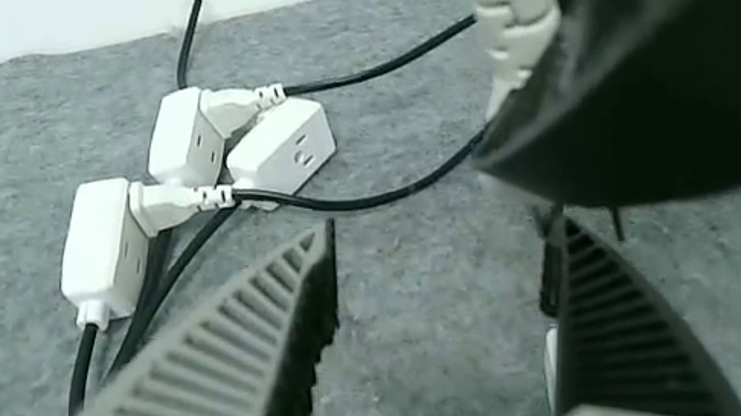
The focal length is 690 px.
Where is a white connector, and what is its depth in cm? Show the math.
Pixel: (290, 142)
Opposite edges: (244, 188), (322, 110)
Apparent size = √((322 - 244)² + (188 - 110)²) = 110 px
Real size ≈ 5.1 cm
Depth = focal length × real size / apparent size = 690 × 5.1 / 110 = 32.0 cm
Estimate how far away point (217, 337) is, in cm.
9.3
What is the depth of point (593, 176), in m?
0.072
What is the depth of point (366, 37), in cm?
42.1
